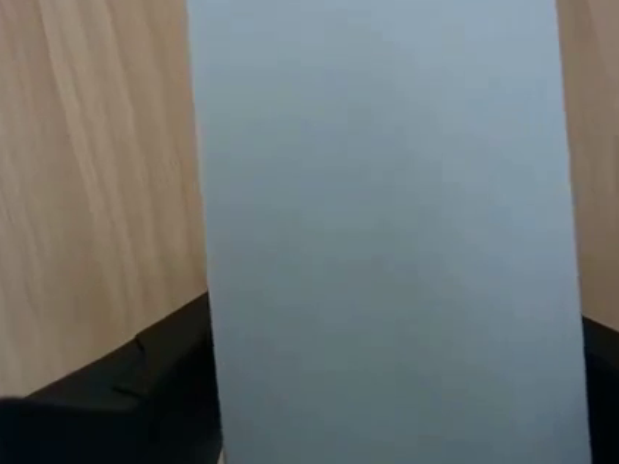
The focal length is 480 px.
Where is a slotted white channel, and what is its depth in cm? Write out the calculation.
Position in the image: (374, 50)
Endpoints: (207, 224), (570, 197)
Span in the image = √((570 - 207)² + (224 - 197)²) = 364 px
Actual span ≈ 5.0 cm
Distance = focal length · actual span / span in the image = 480 · 5.0 / 364 = 6.6 cm
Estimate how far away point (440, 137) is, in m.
0.065
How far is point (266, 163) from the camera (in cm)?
6.5
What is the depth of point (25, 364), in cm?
11.3
